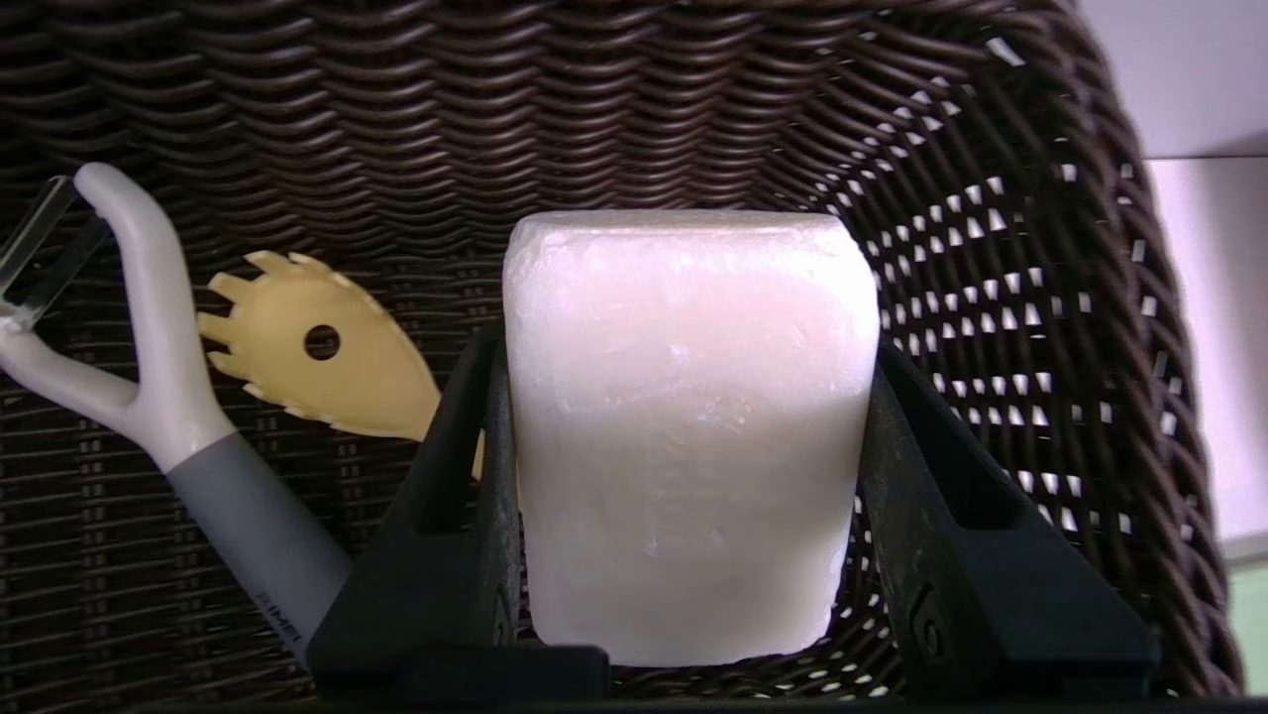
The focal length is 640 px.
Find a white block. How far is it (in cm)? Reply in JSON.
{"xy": [693, 325], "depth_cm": 10.6}
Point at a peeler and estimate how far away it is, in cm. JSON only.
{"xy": [283, 556], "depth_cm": 14.0}
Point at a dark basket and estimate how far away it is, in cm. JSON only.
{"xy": [350, 132], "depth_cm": 13.9}
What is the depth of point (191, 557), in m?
0.167
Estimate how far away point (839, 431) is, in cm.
11.3
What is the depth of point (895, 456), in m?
0.102
